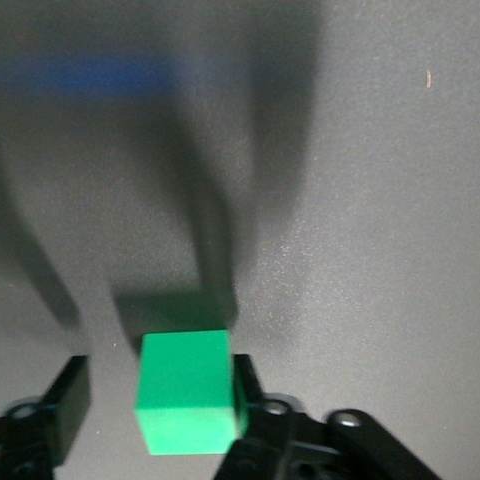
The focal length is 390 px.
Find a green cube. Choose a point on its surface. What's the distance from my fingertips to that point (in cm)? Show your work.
Where the fingertips would meet: pixel (161, 390), depth ≈ 16.4 cm
Green cube: pixel (185, 406), depth ≈ 13.5 cm
Ahead = object depth − fingertip depth = 13.5 − 16.4 = -2.9 cm
Right of the fingertips ≈ 1.0 cm
Down from the fingertips ≈ -0.6 cm
Distance = √(ahead² + right² + down²) = √((-2.9)² + 1.0² + (-0.6)²) = 3.1 cm
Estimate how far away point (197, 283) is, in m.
0.140
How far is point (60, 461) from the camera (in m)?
0.124
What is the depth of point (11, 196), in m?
0.119
